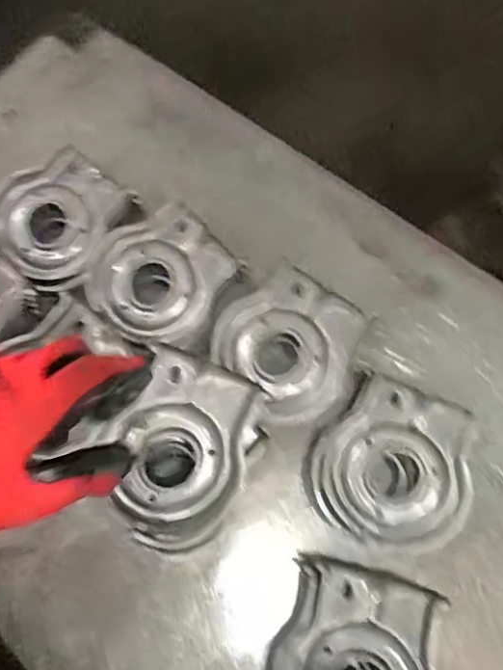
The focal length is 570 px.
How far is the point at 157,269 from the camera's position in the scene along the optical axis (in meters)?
0.498

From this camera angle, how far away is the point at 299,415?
1.561 ft

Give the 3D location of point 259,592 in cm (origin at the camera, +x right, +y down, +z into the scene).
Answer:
(0.5, 19.7, 45.1)

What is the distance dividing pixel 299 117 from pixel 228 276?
2.256 feet

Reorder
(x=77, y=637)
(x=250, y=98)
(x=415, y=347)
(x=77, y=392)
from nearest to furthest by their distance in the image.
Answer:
(x=77, y=392) → (x=77, y=637) → (x=415, y=347) → (x=250, y=98)

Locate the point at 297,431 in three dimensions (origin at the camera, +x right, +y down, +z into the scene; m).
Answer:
(0.036, 0.077, 0.475)

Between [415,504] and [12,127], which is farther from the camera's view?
[12,127]

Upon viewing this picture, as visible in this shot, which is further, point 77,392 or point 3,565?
point 3,565

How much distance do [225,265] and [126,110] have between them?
0.696 ft

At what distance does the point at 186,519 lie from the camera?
1.377ft

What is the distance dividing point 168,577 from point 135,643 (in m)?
0.051

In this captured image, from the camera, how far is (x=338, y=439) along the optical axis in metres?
0.476

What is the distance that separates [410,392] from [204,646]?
255mm

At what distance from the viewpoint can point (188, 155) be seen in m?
0.567

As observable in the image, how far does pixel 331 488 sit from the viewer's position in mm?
469

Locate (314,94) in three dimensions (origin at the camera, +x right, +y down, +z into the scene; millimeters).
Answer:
(111, -429, 1021)

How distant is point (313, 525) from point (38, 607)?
222 millimetres

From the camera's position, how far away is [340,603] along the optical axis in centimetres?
43.8

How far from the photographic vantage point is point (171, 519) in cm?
41.8

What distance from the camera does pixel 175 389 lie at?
1.339 ft

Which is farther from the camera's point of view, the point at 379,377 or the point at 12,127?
the point at 12,127

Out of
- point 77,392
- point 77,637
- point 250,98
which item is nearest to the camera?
point 77,392

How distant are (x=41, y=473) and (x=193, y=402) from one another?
15.2 centimetres
